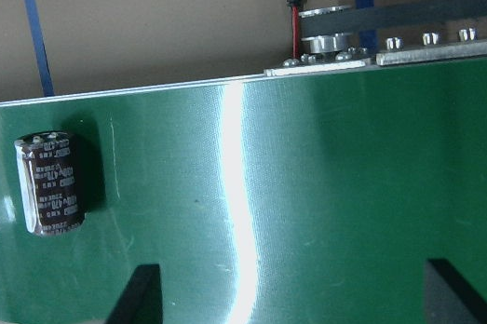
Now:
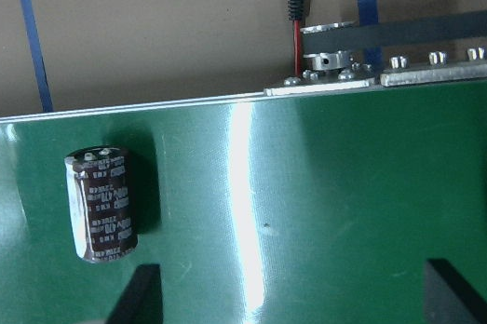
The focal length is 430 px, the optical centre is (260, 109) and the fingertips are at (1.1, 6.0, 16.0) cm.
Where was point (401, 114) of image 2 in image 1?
[396, 92]
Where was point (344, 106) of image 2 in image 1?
[340, 85]
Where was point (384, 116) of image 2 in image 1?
[379, 95]
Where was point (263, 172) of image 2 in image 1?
[262, 152]
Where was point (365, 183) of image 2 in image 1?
[365, 164]
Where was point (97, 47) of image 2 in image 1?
[98, 33]
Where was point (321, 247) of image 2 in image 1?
[318, 232]
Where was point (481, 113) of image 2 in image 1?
[472, 91]
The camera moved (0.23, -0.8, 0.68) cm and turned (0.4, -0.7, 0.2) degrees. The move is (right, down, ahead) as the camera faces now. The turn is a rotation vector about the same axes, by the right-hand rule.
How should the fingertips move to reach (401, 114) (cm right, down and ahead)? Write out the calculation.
Same point in image 1: (396, 92)
Lens distortion: small
Without the rotation = (396, 92) rotated by (-0.4, 0.7, -0.2) degrees = (402, 94)
Shift in y = 94 - 114 = -20 px
Pixels from centre = 94 - 109 = -15 px
Depth = (focal length × move down - pixels from centre × move ahead) / shift = (430 × (-0.8) - (-15) × 0.68) / (-20) = (-344 - (-10.2)) / (-20) = -333.8 / (-20) = 16.7 cm
Right of the camera = (x - centre x) × depth / focal length = (401 - 260) × 16.7 / 430 = 5.5 cm
Down from the camera = (y - centre y) × depth / focal length = (114 - 109) × 16.7 / 430 = 0.2 cm
From the fingertips = (right, down, depth) - fingertips = (5.5, 0.2, 16.7) - (1.1, 6.0, 16.0) = (4.4, -5.8, 0.7) cm
Is that point where the fingertips would close? no
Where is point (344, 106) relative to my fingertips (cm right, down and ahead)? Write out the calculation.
Same point in image 1: (340, 85)
Lens distortion: small
Without the rotation = (340, 85) rotated by (-0.4, 0.7, -0.2) degrees = (345, 88)
Shift in y = 88 - 106 = -18 px
Pixels from centre = 88 - 109 = -21 px
Depth = (focal length × move down - pixels from centre × move ahead) / shift = (430 × (-0.8) - (-21) × 0.68) / (-18) = (-344 - (-14.28)) / (-18) = -329.72 / (-18) = 18.3 cm
Right of the camera = (x - centre x) × depth / focal length = (344 - 260) × 18.3 / 430 = 3.6 cm
Down from the camera = (y - centre y) × depth / focal length = (106 - 109) × 18.3 / 430 = -0.1 cm
From the fingertips = (right, down, depth) - fingertips = (3.6, -0.1, 18.3) - (1.1, 6.0, 16.0) = (2.5, -6.1, 2.3) cm
Is that point where the fingertips would close? no
